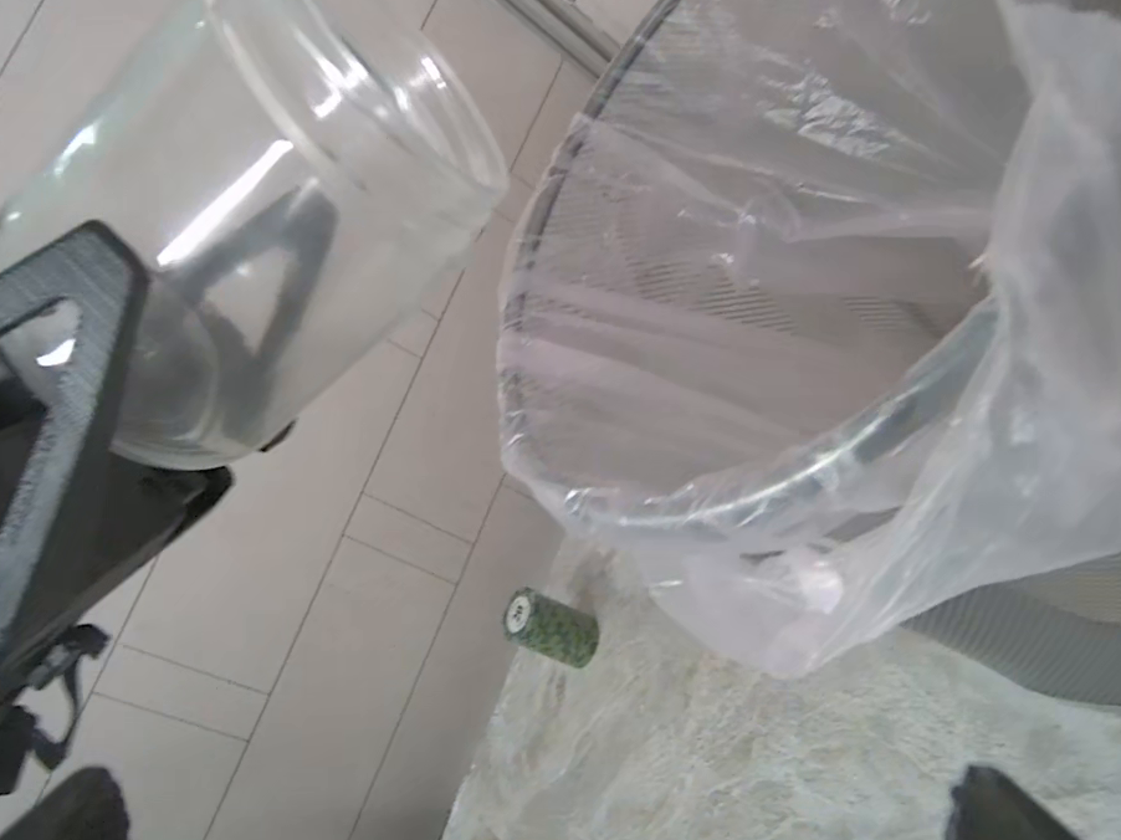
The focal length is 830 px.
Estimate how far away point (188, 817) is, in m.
0.696
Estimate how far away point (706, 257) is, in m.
0.409
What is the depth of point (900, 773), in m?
0.433
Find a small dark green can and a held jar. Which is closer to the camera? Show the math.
Small dark green can: at (547, 625), depth ~ 63.9 cm
Held jar: at (272, 184), depth ~ 19.1 cm
Comparison: 19.1 < 63.9
Closer: held jar
